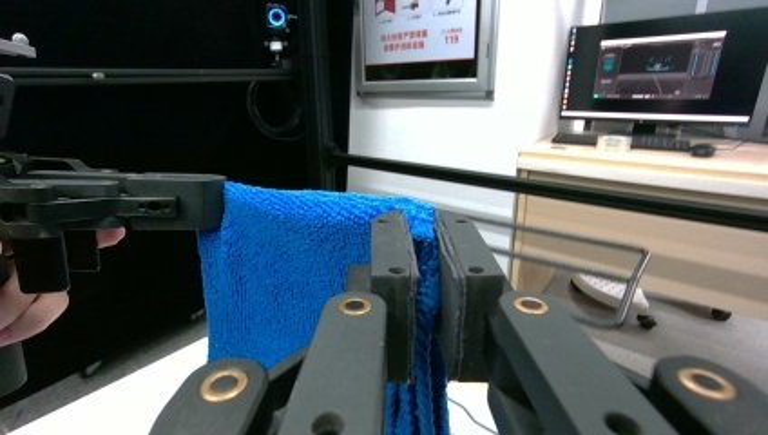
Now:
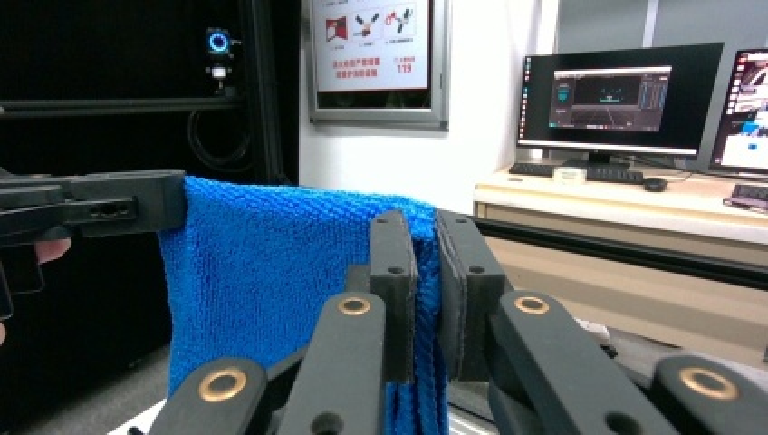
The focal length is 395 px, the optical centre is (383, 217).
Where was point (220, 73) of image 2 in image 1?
[277, 46]
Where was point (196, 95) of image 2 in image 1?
[255, 66]
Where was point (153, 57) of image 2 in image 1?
[219, 30]
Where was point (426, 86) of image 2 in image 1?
[473, 56]
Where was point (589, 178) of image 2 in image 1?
[634, 146]
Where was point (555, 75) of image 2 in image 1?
[601, 45]
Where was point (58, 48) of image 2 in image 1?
[143, 22]
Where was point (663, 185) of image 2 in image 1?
[712, 151]
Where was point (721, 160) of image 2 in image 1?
out of view
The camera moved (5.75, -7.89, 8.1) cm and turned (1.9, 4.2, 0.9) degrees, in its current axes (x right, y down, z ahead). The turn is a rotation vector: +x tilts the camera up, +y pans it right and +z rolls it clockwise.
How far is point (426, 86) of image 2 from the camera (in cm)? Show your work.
In image 1: (473, 56)
Lens distortion: small
With the camera's turn undone = (473, 56) rotated by (-1.9, -4.2, -0.9) degrees = (440, 72)
Disparity in x = 440 - 426 = 14 px
Pixels from centre = 440 - 383 = 57 px
Depth = (focal length · move right - pixels from centre · move ahead) / disparity = (395 · 5.75 - 57 · 8.1) / 14 = (2271.25 - 461.7) / 14 = 1809.55 / 14 = 129.3 cm
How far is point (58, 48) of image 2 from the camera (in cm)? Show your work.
In image 1: (143, 22)
Lens distortion: small
With the camera's turn undone = (143, 22) rotated by (-1.9, -4.2, -0.9) degrees = (103, 33)
Disparity in x = 103 - 58 = 45 px
Pixels from centre = 103 - 383 = -280 px
Depth = (focal length · move right - pixels from centre · move ahead) / disparity = (395 · 5.75 - (-280) · 8.1) / 45 = (2271.25 - (-2268)) / 45 = 4539.25 / 45 = 100.9 cm
